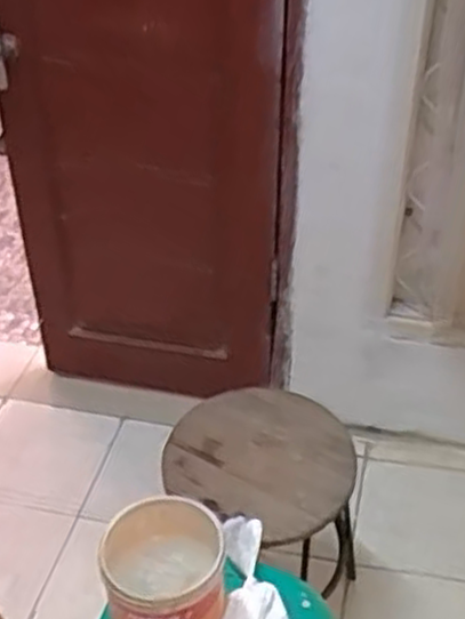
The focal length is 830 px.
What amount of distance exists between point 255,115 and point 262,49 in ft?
0.434

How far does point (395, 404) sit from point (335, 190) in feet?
1.768

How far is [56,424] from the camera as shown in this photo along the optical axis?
83.73 inches

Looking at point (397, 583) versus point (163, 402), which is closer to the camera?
point (397, 583)

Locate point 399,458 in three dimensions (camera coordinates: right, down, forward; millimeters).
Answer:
(396, 354, 1947)

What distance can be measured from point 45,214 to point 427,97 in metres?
0.946

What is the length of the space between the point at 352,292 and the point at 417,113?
0.428 meters

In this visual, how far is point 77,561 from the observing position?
1.883 m

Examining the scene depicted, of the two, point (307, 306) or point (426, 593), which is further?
point (307, 306)

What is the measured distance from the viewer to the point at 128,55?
1.727 m

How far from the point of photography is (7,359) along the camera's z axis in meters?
2.382

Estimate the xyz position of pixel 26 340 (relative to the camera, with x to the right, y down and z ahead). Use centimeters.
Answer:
(-57.5, 8.8, 243.7)

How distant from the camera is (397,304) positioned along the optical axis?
5.832 ft

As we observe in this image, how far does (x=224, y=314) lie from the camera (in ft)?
6.429

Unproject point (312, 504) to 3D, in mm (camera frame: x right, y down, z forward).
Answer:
(131, 317, 1354)

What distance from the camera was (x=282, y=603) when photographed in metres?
1.154

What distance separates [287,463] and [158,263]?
0.712 meters

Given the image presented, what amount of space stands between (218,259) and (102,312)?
33.9 centimetres

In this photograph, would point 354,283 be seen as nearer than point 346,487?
No

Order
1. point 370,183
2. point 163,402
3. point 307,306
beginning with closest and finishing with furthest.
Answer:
point 370,183
point 307,306
point 163,402

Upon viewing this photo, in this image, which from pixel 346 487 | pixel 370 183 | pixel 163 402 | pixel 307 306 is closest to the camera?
pixel 346 487

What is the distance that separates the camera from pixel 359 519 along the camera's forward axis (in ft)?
5.935

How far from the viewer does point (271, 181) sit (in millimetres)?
1767
